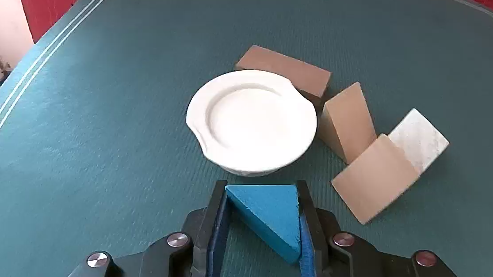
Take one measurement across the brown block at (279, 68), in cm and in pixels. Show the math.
Real size ~ 5.9 cm
Opposite edges: (245, 53), (325, 90)
Size in pixels = sqrt((325 - 245)**2 + (90 - 53)**2) = 88 px
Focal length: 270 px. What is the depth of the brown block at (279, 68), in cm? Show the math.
Depth = focal length * real size / size in pixels = 270 * 5.9 / 88 = 18.1 cm
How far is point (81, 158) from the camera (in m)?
0.138
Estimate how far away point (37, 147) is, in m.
0.138
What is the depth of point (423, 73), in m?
0.211
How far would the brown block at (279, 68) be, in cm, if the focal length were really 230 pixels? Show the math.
Depth = focal length * real size / size in pixels = 230 * 5.9 / 88 = 15.4 cm
